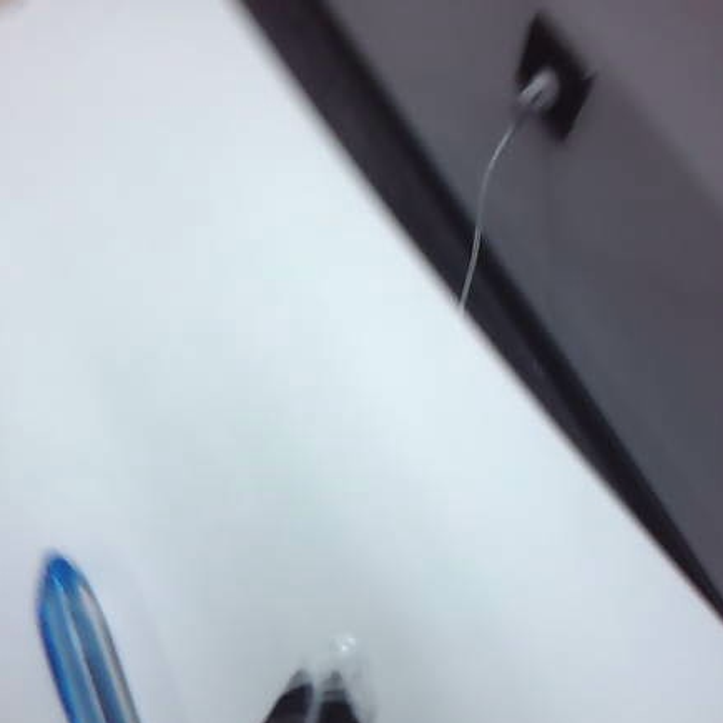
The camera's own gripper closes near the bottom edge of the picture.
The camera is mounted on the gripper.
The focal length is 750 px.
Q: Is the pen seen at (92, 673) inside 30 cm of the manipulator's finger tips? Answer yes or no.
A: Yes
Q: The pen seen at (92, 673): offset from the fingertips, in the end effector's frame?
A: Left: 7.3 cm, down: 9.7 cm, forward: 7.8 cm
